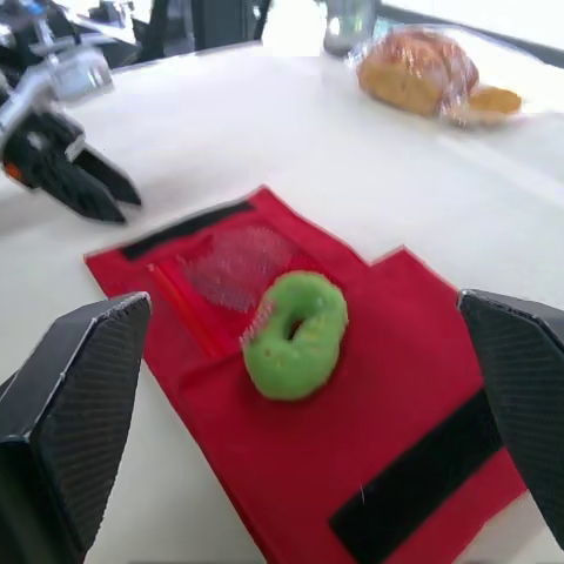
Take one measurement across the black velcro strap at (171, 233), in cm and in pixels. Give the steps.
Physical size ≈ 12.1 cm
Endpoints: (124, 254), (247, 202)
Apparent size = √((247 − 124)² + (254 − 202)²) = 134 px
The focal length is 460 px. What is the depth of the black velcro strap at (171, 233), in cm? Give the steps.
Depth = focal length × physical size / apparent size = 460 × 12.1 / 134 = 41.5 cm
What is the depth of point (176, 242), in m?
0.38
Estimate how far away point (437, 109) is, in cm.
54.3
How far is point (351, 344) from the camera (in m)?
0.29
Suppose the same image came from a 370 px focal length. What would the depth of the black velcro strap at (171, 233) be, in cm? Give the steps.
Depth = focal length × physical size / apparent size = 370 × 12.1 / 134 = 33.4 cm
